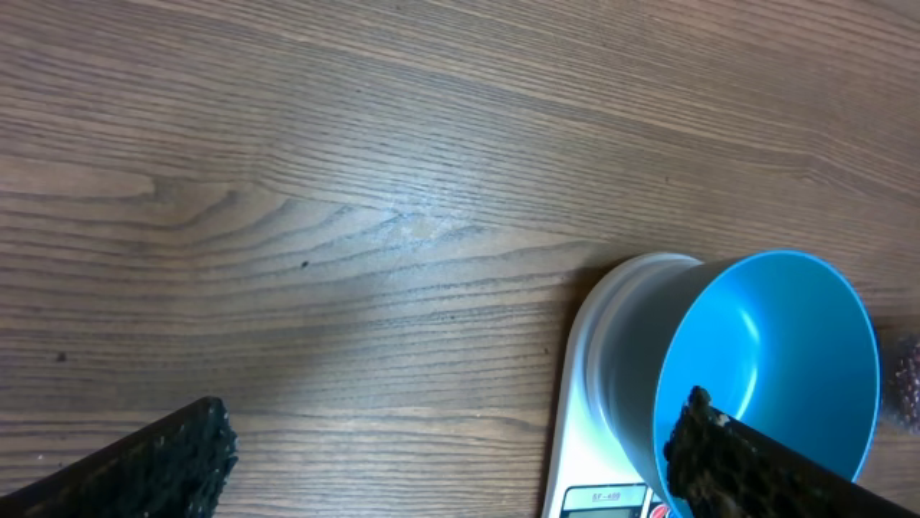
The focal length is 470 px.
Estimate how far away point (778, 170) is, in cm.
38.9
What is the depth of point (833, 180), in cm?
41.1
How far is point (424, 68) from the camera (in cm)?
28.7
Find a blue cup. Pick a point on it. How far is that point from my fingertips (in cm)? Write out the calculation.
Where the fingertips would meet: pixel (457, 425), depth ≈ 9.5 cm
Blue cup: pixel (749, 328), depth ≈ 31.9 cm
Ahead = object depth − fingertip depth = 31.9 − 9.5 = 22.4 cm
Right of the fingertips ≈ 19.9 cm
Down from the fingertips ≈ 1.4 cm
Distance = √(ahead² + right² + down²) = √(22.4² + 19.9² + 1.4²) = 30.0 cm
